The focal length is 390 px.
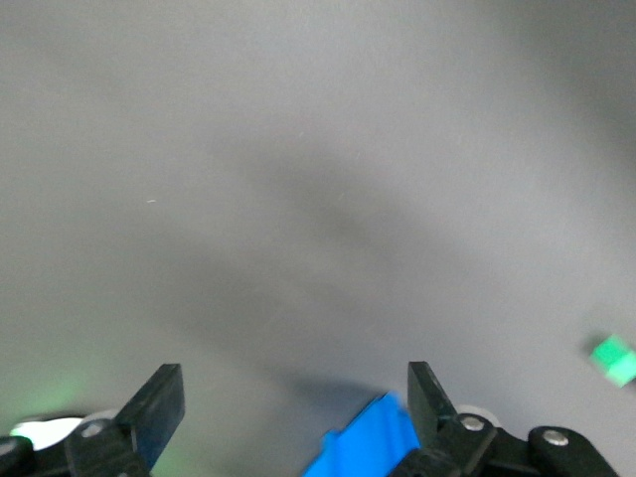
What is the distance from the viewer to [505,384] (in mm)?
545

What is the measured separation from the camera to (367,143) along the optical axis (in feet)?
1.320

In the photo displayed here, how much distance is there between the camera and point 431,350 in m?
0.519

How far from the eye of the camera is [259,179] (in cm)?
42.0

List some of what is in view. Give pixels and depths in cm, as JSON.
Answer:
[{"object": "green cube", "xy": [614, 361], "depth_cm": 52.3}]

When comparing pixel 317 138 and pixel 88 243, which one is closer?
pixel 317 138

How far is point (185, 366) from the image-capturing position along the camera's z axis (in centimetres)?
53.1

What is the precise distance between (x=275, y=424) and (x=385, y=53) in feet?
1.712

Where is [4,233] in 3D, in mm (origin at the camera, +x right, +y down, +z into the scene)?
(-370, -11, 446)

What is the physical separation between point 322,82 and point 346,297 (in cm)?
25.1

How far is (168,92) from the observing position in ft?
1.252

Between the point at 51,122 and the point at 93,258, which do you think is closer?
the point at 51,122

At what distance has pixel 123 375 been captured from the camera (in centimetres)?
54.0

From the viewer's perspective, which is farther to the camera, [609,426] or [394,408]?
[609,426]

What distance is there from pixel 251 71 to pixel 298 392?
0.423 m

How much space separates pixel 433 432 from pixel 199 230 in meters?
0.380

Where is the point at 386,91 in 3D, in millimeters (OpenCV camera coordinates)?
(64, -150, 381)

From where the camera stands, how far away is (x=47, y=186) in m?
0.422
